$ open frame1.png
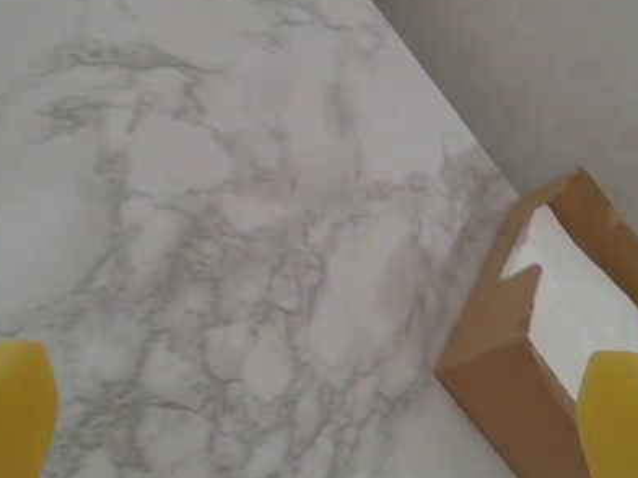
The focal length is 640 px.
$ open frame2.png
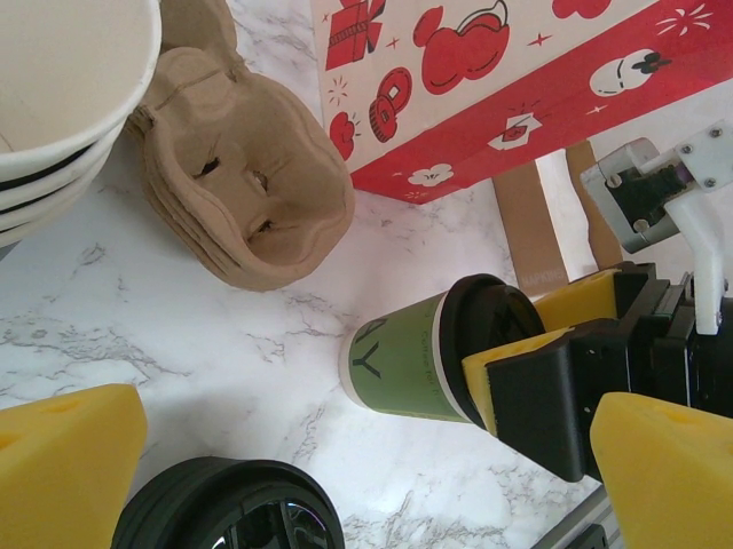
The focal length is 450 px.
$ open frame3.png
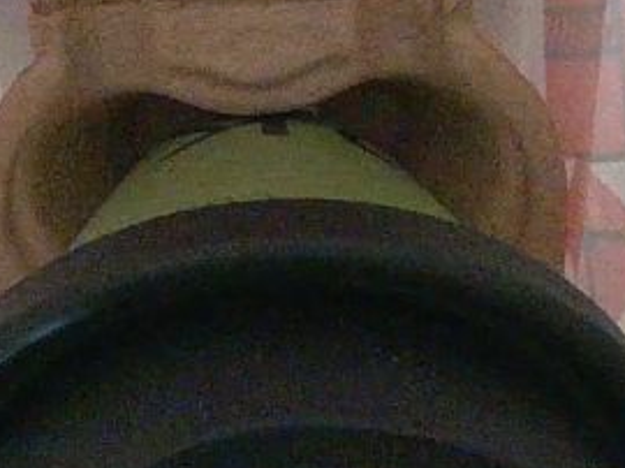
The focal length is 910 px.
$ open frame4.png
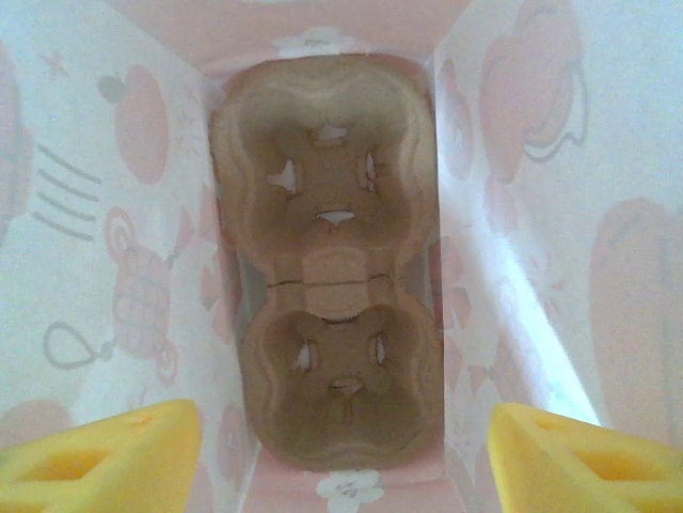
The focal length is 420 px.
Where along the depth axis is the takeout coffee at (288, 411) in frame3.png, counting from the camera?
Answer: 6.9 cm
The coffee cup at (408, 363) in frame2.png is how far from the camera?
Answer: 25.6 cm
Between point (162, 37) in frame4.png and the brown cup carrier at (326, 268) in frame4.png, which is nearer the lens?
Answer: point (162, 37) in frame4.png
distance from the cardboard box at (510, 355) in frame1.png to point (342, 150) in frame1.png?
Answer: 14.6 cm
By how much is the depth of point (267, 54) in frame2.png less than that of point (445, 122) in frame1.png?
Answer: 13.6 cm
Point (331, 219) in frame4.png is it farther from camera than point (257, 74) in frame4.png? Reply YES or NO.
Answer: YES
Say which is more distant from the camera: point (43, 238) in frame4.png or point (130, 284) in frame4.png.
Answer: point (130, 284) in frame4.png
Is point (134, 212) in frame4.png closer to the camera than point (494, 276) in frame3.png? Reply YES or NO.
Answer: NO
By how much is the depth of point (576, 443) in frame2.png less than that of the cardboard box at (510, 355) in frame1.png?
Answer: 13.1 cm
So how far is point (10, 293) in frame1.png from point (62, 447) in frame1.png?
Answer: 5.2 cm
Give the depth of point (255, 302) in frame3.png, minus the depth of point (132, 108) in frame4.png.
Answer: -4.9 cm
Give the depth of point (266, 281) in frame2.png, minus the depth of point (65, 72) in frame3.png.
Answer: 7.1 cm
